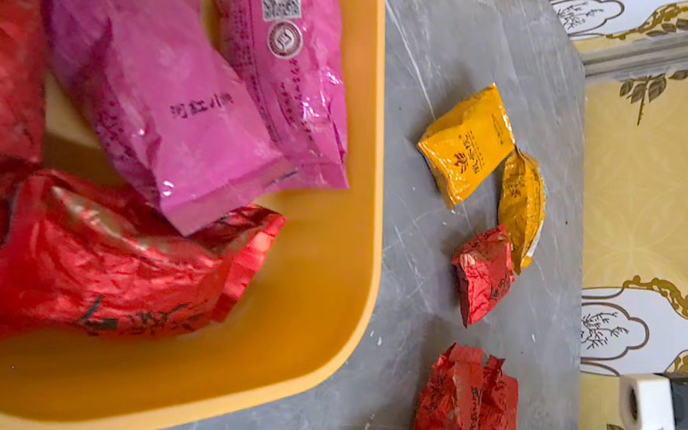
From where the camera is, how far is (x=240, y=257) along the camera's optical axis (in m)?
0.243

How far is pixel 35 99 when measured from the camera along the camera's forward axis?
17.7 cm

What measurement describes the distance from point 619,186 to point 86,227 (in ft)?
2.534

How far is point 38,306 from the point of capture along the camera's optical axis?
0.627 feet

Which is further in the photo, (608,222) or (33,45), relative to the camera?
(608,222)

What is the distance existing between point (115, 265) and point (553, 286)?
1.771ft

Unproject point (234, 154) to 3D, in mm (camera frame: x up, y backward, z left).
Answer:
(22, -218, 37)

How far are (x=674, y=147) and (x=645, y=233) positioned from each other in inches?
5.49

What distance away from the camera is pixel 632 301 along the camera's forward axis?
2.310 ft

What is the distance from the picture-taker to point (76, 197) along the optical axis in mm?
182

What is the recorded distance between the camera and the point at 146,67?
0.662ft

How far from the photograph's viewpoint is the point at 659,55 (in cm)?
74.2

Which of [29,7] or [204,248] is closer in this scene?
[29,7]

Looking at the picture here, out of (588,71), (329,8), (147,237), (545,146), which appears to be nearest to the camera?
(147,237)

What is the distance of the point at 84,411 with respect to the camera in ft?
0.550

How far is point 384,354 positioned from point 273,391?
0.165 m

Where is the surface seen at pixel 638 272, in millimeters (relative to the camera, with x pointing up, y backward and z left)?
(-84, -708, -450)

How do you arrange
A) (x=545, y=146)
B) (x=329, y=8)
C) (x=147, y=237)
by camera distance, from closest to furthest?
(x=147, y=237) → (x=329, y=8) → (x=545, y=146)

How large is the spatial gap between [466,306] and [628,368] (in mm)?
457

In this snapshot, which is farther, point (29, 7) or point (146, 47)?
point (146, 47)

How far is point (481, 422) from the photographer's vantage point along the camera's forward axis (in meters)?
0.403

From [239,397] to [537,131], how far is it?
20.49 inches

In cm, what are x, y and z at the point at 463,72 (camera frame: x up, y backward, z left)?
(12.4, -46.9, -11.1)
